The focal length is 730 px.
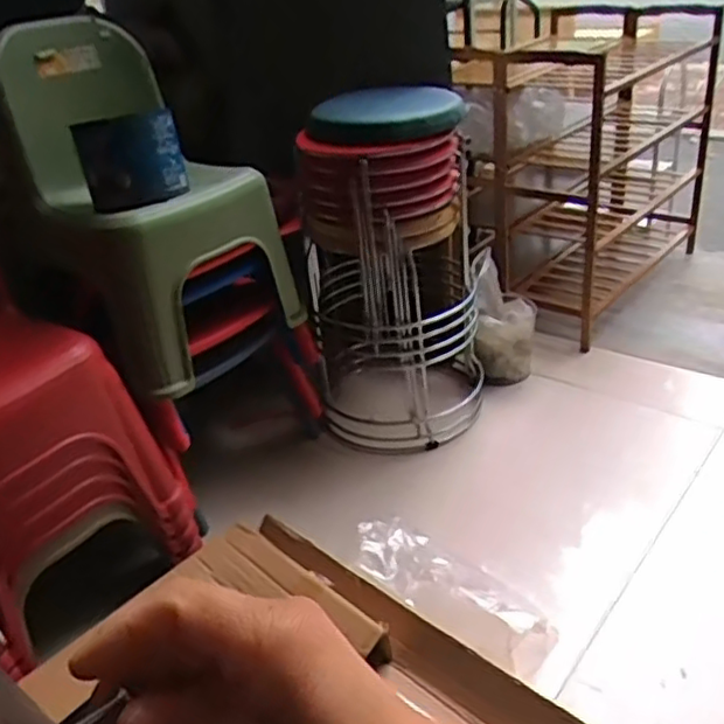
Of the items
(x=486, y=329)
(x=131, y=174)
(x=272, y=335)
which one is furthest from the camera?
(x=486, y=329)

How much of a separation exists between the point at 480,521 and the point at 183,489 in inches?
29.15

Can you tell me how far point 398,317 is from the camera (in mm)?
1385

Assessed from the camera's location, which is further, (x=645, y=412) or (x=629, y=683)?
(x=645, y=412)

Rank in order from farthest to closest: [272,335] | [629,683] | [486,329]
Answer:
1. [486,329]
2. [272,335]
3. [629,683]

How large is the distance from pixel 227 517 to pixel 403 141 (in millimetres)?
962

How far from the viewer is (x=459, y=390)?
1.69 meters

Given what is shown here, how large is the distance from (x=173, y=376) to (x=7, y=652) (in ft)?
1.51

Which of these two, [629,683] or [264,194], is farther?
[264,194]

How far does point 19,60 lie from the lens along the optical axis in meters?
1.13

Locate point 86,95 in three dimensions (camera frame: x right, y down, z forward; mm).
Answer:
(-493, -479, 1306)

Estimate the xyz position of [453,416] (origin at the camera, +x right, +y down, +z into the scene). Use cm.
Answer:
(19.7, 11.7, 156.8)

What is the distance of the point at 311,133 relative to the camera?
4.177 feet

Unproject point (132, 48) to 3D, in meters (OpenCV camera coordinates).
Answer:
(-0.400, -0.547, 1.269)

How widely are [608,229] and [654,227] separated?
0.30 meters

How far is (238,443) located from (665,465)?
3.083 ft

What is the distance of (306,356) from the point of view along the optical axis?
1511 millimetres

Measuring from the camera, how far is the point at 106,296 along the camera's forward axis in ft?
3.82

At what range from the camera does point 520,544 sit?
5.634 feet

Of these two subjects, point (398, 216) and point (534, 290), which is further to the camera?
point (534, 290)

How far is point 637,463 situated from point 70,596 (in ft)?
3.81

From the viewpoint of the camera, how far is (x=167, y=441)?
124.6 cm

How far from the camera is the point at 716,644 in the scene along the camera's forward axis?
1052mm
